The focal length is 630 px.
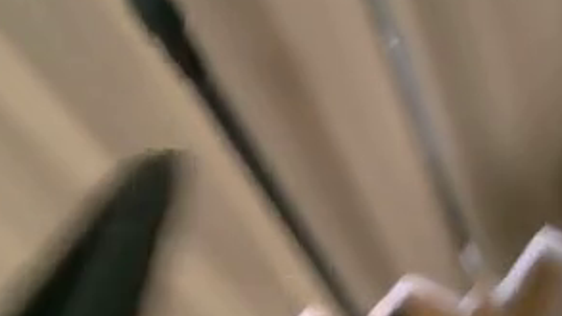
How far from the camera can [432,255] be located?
99.0cm

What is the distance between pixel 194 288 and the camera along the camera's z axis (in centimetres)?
102.2

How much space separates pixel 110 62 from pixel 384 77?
313 millimetres

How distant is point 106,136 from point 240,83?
184 millimetres

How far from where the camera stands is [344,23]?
0.702m

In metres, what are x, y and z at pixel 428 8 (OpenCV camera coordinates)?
(0.168, -0.169, 0.707)

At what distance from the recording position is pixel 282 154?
838 millimetres

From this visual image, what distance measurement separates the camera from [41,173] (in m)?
0.860

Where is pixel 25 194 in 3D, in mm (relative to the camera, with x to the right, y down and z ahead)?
(-349, 51, 890)

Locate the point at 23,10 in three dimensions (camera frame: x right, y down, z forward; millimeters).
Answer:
(-265, -153, 682)

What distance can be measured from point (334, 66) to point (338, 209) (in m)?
0.258

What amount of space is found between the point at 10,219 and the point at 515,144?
0.717 m

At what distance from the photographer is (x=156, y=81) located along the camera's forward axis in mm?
733

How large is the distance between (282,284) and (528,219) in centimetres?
40.6

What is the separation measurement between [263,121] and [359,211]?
0.702 ft

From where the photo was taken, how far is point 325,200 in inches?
35.39

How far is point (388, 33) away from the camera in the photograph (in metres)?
0.709

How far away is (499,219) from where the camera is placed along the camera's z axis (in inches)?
37.52
